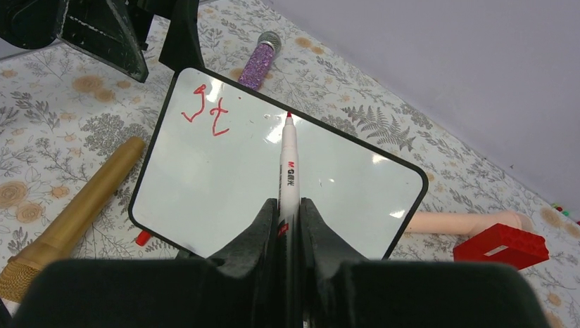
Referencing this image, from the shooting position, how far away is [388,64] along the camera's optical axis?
665 mm

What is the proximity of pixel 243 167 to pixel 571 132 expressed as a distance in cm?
55.6

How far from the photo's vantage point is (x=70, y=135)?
45.4cm

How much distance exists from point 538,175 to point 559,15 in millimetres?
287

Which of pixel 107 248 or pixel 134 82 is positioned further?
pixel 134 82

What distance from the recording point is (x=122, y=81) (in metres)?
0.54

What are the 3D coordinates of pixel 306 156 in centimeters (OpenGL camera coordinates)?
(1.8, 0.8, -32.5)

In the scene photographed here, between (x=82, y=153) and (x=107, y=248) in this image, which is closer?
(x=107, y=248)

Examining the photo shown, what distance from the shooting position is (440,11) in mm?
543

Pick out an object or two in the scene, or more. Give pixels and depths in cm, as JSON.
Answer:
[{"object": "whiteboard", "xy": [222, 179], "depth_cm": 34.7}, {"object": "white red-tipped marker", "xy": [288, 165], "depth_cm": 15.1}]

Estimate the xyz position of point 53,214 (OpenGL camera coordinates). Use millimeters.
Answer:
(-302, -65, -384)

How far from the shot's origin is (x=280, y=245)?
0.368ft

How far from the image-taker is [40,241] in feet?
1.07

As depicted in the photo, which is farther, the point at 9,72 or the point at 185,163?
the point at 9,72

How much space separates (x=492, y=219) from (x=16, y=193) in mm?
674

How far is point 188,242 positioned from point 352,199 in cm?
20.3

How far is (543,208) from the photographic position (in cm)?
55.5

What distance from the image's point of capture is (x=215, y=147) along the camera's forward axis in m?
0.34
